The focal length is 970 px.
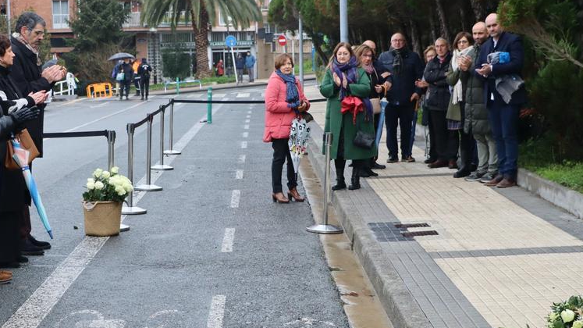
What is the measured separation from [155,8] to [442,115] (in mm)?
41337

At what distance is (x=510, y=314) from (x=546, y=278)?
1.11 meters

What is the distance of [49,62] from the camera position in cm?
1054

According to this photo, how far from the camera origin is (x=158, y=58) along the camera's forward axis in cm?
6916

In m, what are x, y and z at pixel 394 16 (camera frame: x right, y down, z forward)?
(2.52, -3.60, 23.57)

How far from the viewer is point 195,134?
23416 millimetres

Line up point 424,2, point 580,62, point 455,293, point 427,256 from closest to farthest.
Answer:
point 455,293
point 427,256
point 580,62
point 424,2

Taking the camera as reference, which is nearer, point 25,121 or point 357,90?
point 25,121

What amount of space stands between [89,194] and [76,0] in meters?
56.4

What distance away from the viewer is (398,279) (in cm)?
708

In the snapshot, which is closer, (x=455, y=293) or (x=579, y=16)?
(x=455, y=293)

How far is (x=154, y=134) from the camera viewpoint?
21669 mm

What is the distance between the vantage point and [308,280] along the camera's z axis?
7.77 metres

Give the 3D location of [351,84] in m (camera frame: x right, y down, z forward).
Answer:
(0.74, -0.97, 11.86)

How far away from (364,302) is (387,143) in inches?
330

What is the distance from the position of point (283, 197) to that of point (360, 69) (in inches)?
73.9

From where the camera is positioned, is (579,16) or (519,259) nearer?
(519,259)

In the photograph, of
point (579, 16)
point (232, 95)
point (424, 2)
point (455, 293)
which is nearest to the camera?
point (455, 293)

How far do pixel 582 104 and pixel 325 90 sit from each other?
325cm

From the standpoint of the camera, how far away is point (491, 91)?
38.8 ft

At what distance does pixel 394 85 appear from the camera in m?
14.8

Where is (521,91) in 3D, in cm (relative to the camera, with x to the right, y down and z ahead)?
(277, -87, 1161)

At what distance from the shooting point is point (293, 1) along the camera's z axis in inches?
1629
